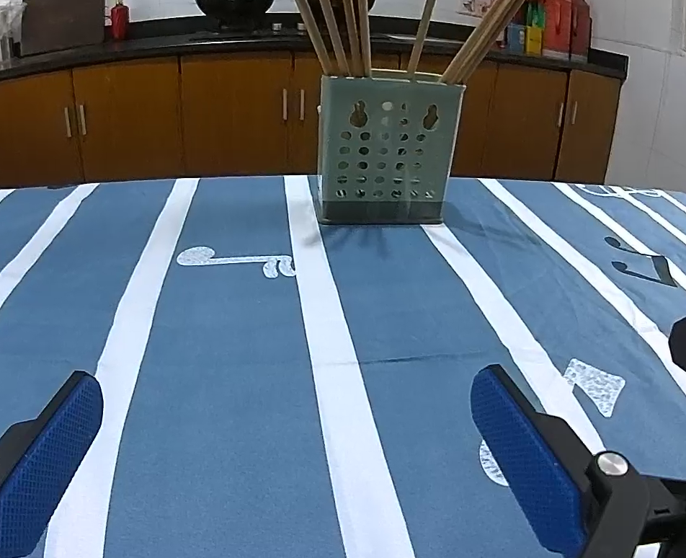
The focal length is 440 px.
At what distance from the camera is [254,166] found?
1.512 m

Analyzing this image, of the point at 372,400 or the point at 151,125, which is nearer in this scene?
the point at 372,400

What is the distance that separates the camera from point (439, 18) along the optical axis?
188.0 centimetres

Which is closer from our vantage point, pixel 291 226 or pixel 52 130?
pixel 291 226

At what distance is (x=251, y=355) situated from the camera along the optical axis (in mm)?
266

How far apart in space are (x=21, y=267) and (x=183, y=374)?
21.3 centimetres

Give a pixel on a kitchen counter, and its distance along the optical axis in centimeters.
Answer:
(145, 44), 131.6 centimeters

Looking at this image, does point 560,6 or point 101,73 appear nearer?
point 101,73

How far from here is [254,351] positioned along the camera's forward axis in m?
0.271

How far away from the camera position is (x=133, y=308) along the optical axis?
293mm

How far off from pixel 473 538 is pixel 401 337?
147mm

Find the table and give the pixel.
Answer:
(217, 354)

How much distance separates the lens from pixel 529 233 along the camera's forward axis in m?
0.450

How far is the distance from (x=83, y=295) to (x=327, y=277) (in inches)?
7.57

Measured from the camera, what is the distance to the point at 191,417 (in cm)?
22.0

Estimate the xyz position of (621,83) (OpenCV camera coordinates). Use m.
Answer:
(1.365, -0.879, 1.668)

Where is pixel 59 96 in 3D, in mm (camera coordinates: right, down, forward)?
(-944, -607, 1184)

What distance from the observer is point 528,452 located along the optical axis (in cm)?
8.6

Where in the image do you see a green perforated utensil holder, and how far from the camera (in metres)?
[388,152], 0.401 metres

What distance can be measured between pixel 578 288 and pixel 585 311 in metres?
0.036
